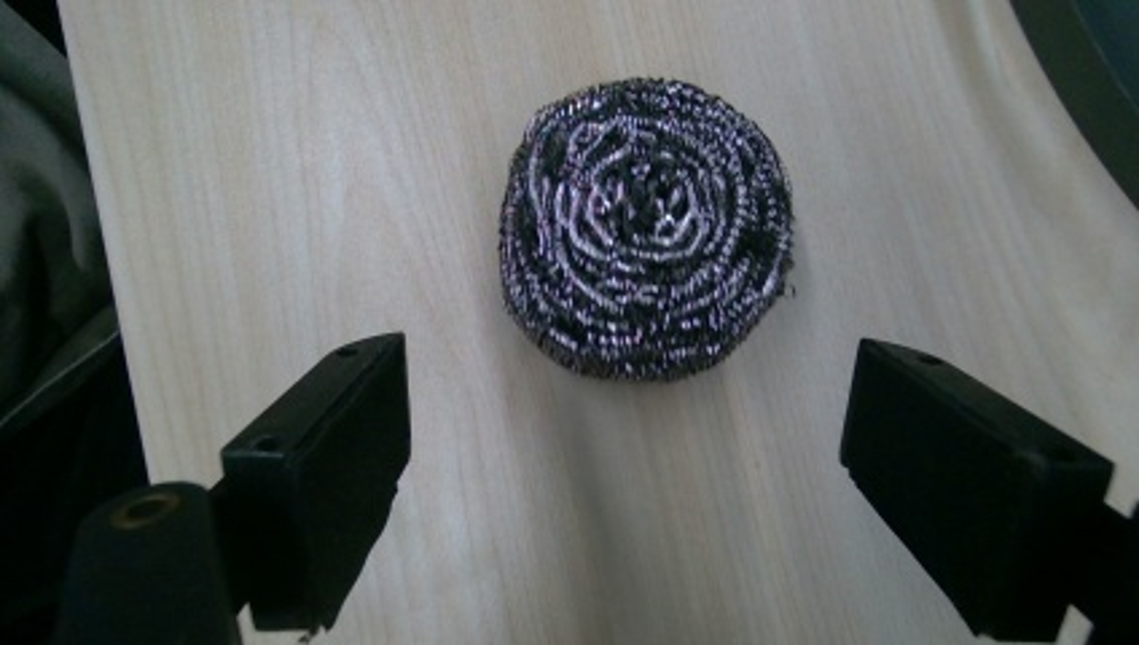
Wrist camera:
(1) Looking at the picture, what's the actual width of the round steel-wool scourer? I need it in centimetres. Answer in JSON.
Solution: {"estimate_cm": 5.6}
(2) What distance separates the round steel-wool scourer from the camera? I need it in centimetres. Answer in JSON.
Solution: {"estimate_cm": 10.9}
